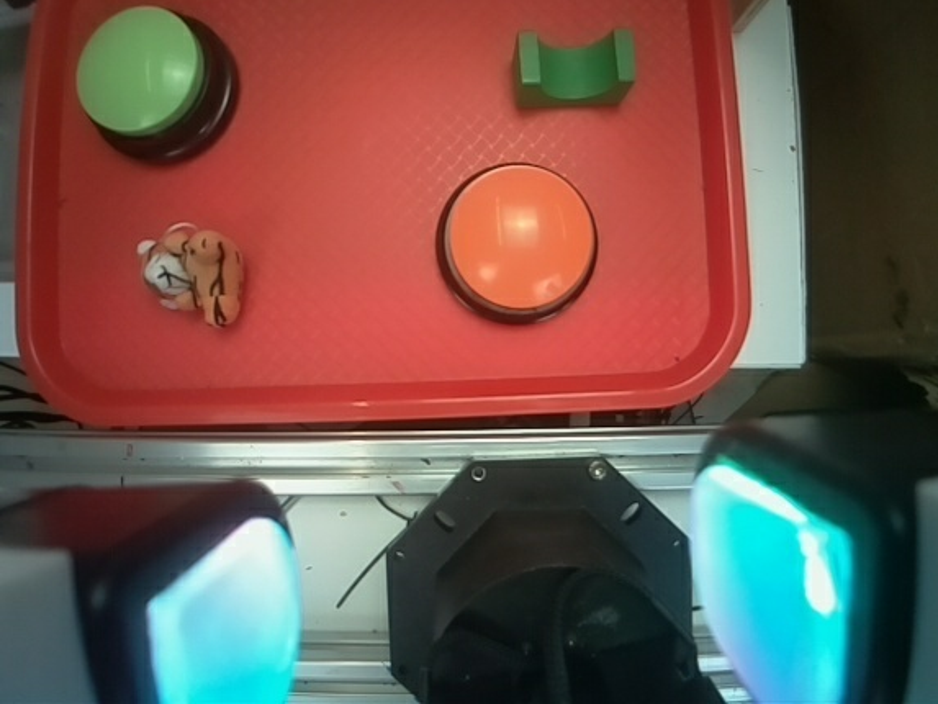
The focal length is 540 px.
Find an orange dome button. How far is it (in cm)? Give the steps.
Pixel: (521, 238)
Edge pixels: (518, 164), (518, 323)
Apparent size = 323 - 164 = 159 px
Actual size ≈ 8.9 cm
Distance from the camera = focal length × actual size / apparent size = 540 × 8.9 / 159 = 30.2 cm
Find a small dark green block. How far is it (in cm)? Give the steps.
Pixel: (577, 64)
Edge pixels: (515, 70), (635, 68)
Apparent size = √((635 - 515)² + (70 - 68)²) = 120 px
Actual size ≈ 6.7 cm
Distance from the camera = focal length × actual size / apparent size = 540 × 6.7 / 120 = 30.1 cm
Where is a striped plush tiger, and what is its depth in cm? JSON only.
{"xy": [195, 272], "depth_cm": 29.8}
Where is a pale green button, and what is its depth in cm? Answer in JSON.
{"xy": [144, 72], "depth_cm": 27.8}
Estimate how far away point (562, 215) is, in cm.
29.9
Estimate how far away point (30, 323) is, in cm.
29.8
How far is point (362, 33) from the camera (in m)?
0.322
